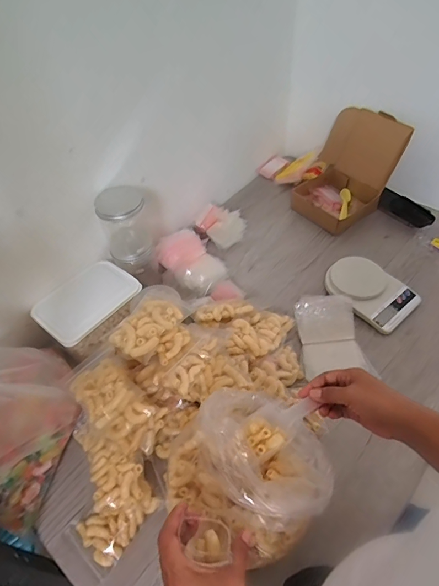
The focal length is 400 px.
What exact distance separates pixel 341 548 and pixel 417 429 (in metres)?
0.262

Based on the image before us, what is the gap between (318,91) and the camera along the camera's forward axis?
985 mm

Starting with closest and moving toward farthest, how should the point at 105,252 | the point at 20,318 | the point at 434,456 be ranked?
the point at 434,456
the point at 20,318
the point at 105,252

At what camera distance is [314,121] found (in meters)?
1.066

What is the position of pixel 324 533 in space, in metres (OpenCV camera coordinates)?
(0.156, 0.356, 0.586)

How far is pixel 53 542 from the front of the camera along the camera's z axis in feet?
1.906

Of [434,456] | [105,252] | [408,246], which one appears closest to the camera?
[434,456]

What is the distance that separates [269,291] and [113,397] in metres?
0.426

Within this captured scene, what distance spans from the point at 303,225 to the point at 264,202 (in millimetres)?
125

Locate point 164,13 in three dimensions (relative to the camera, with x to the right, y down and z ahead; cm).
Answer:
(-14.1, -70.9, 100.5)

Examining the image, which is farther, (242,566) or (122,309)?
(122,309)

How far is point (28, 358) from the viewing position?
0.628 metres

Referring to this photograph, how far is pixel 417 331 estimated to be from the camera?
2.564 feet

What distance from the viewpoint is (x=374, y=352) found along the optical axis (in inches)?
29.67

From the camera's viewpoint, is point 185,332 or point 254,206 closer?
point 185,332

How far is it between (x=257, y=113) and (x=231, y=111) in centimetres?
7.7

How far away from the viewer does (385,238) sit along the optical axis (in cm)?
97.2

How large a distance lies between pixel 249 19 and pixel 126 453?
37.61 inches

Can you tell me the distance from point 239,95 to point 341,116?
0.290 meters

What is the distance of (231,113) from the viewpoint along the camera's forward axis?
3.777ft

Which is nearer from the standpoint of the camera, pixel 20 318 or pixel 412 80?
pixel 20 318

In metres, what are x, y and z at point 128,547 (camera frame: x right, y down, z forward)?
(-0.130, 0.361, 0.562)

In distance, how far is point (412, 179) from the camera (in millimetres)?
1073
